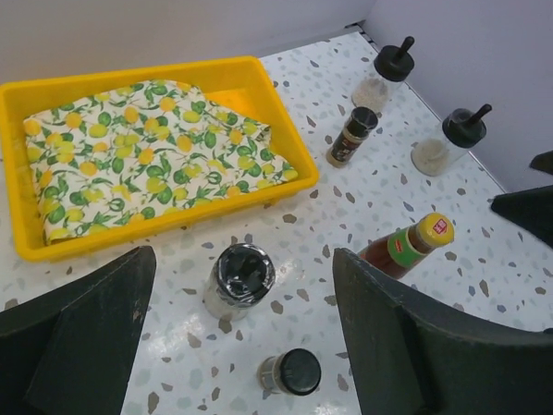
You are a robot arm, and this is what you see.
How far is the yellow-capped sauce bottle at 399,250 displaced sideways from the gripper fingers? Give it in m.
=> Measured sideways from the fingers, the position of the yellow-capped sauce bottle at 399,250 is 0.154 m to the right.
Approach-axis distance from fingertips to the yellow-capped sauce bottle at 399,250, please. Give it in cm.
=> Along where the gripper points, the separation between its tips and the yellow-capped sauce bottle at 399,250 is 12.8 cm.
